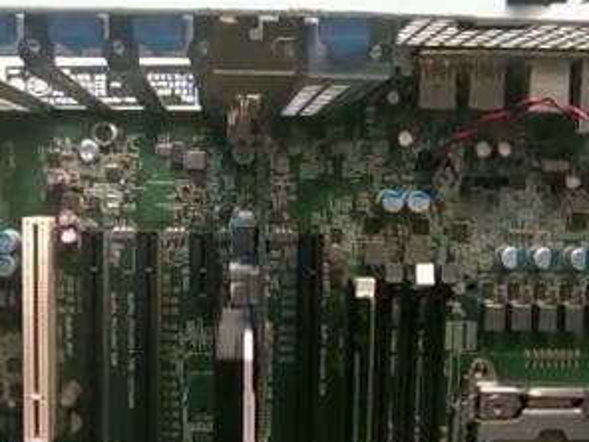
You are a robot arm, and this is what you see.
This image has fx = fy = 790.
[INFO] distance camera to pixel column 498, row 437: 0.305 meters
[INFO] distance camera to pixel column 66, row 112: 0.291 meters
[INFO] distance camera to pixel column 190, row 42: 0.186 meters
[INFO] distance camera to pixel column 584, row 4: 0.155 meters
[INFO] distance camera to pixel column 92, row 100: 0.257 meters
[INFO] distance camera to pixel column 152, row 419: 0.293 meters
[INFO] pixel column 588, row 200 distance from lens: 0.311 meters
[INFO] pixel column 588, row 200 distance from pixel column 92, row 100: 0.189 meters
